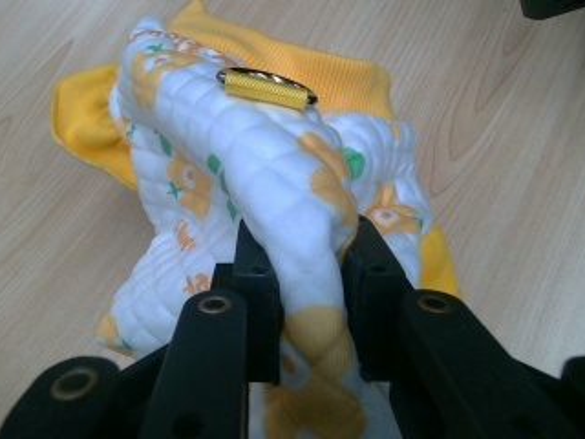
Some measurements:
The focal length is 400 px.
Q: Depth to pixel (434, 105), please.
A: around 26.6 cm
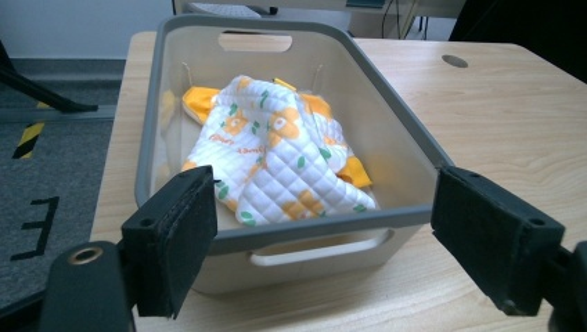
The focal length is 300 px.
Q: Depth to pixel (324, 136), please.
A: around 28.0 cm
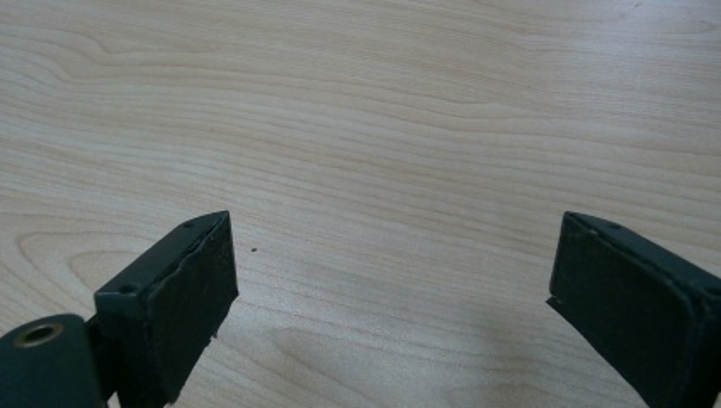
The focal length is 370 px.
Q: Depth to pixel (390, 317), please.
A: around 12.3 cm
